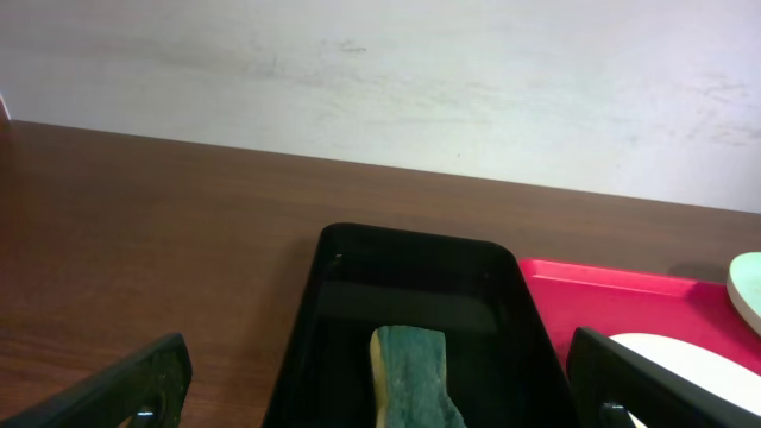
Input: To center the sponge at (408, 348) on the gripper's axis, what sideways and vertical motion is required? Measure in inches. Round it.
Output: Move 1 in right and 5 in down.
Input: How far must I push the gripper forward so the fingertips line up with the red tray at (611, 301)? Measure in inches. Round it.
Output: It's 10 in.
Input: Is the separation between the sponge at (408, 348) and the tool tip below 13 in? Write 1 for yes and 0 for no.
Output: 1
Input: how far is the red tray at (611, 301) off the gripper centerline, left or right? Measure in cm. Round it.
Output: Best guess: 24 cm right.
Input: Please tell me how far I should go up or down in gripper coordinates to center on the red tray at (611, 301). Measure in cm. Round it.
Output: Shift 18 cm down.
